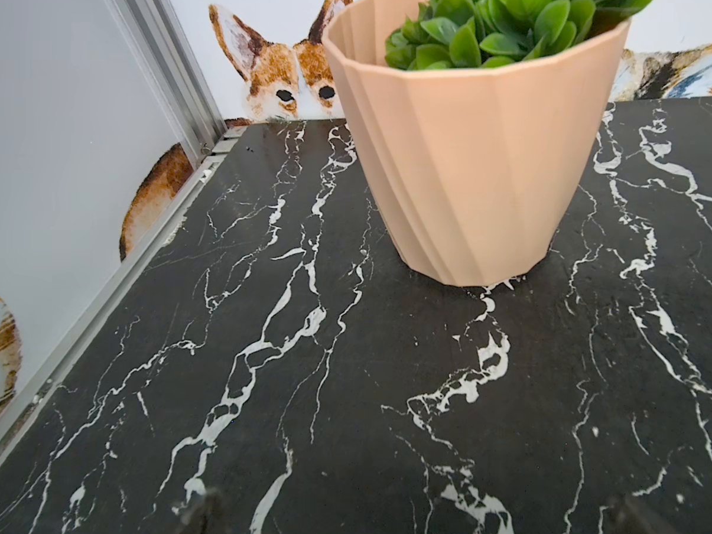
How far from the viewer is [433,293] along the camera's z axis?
22.8 cm

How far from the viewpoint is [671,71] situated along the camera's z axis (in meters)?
0.333

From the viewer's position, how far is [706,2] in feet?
0.984

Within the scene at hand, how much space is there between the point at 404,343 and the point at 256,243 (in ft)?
0.451

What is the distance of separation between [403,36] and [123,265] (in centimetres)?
27.1

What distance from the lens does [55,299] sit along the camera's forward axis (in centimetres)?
34.7

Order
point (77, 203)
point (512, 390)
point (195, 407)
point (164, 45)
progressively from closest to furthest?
point (512, 390)
point (195, 407)
point (77, 203)
point (164, 45)

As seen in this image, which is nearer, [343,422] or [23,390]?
[343,422]

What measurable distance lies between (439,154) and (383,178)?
0.038 meters

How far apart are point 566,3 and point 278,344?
0.196m

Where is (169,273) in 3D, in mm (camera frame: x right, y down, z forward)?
(-123, 6, 293)

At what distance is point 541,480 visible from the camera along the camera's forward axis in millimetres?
148

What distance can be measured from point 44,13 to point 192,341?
28.5 cm

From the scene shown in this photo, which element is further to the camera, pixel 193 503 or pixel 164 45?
pixel 164 45

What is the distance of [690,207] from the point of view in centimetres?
22.7

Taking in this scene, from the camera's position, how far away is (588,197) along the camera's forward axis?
25.4 centimetres

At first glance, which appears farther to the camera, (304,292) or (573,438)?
(304,292)

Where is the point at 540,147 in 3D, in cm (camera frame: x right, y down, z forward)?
(7.5, -4.5, 15.2)

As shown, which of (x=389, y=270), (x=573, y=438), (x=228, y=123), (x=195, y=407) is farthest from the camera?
(x=228, y=123)

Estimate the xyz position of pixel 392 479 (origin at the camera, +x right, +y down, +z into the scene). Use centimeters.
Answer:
(1.6, 8.5, 16.4)

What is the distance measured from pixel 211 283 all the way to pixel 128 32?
0.906 feet

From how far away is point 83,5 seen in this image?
38.4 centimetres

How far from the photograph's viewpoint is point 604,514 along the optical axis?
0.134 m
